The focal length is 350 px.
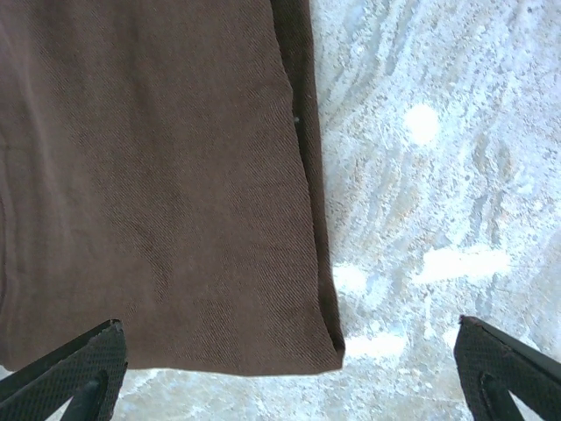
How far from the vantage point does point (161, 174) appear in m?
0.206

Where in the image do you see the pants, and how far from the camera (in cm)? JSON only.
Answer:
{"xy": [158, 175], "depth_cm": 20.7}

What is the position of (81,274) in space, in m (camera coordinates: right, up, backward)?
(-0.133, -0.042, -0.225)

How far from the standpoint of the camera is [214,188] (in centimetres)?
19.8

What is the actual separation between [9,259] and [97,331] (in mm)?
213

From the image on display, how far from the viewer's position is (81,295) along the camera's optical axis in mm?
228

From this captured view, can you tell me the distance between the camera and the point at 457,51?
0.174 m

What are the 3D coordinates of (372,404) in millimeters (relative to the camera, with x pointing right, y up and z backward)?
(53, -116, -206)

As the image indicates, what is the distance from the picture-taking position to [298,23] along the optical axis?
0.604 feet

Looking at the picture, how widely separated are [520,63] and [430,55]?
1.67 inches

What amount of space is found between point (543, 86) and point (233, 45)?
0.158m

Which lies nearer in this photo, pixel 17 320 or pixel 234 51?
pixel 234 51

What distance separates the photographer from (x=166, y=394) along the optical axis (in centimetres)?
23.8

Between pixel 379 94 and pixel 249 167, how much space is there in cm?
8.1

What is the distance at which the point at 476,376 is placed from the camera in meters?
0.085

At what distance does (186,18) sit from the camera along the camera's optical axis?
0.619 ft

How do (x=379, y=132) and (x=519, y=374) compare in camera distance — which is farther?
(x=379, y=132)
